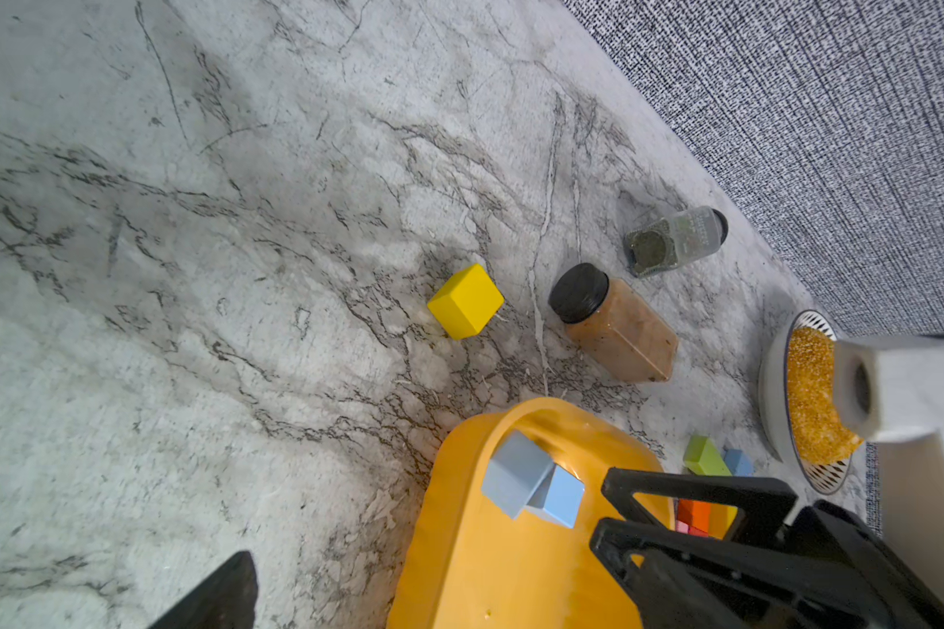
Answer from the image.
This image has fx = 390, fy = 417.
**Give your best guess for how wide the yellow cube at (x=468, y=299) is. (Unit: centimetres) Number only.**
3.9

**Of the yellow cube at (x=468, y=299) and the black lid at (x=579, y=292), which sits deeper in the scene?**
black lid

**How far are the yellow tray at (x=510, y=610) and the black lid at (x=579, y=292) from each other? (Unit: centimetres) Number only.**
20.3

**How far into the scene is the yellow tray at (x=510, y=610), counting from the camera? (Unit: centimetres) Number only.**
25.0

